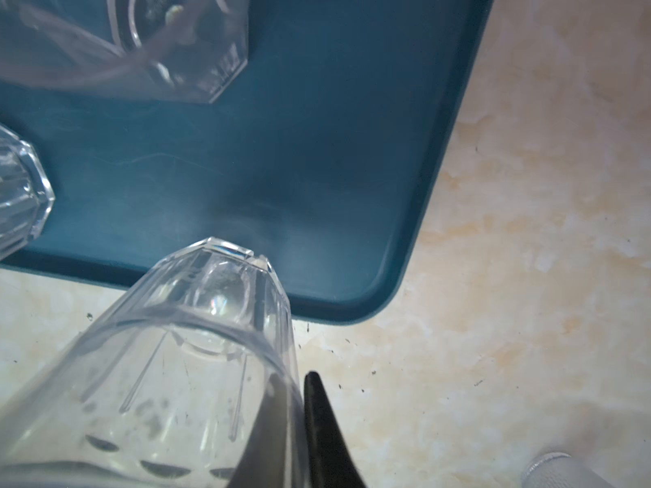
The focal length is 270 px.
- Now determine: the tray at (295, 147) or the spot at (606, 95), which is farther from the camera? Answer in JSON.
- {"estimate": "spot at (606, 95)"}
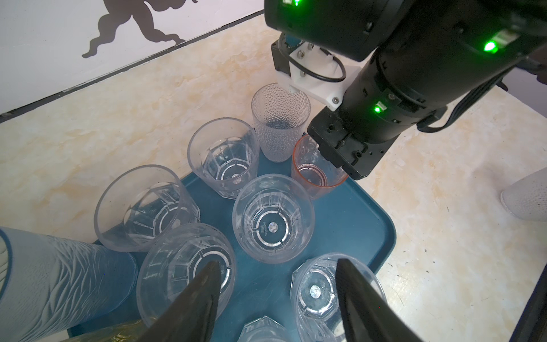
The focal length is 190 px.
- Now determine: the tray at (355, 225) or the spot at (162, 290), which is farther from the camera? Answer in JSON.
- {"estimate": "tray at (355, 225)"}
